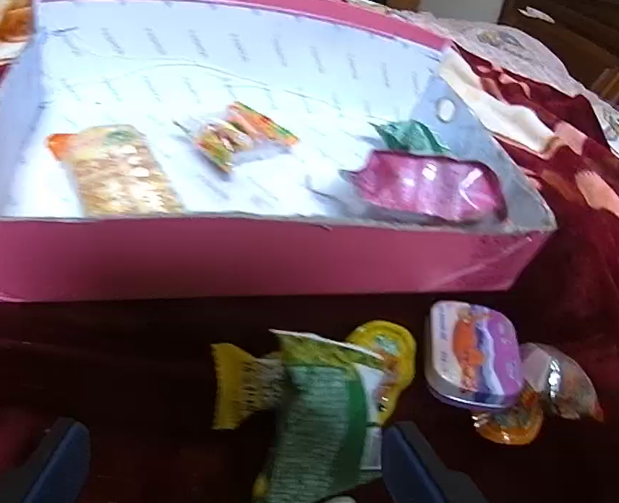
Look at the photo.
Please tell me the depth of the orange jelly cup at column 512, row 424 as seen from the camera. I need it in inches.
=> 7.1
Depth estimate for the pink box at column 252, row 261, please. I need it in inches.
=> 6.5
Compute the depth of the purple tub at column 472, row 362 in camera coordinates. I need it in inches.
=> 7.4
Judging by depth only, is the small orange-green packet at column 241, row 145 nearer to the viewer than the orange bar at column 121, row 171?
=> no
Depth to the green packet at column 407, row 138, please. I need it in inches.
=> 10.9
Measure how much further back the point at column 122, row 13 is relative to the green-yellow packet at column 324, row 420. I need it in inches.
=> 3.5
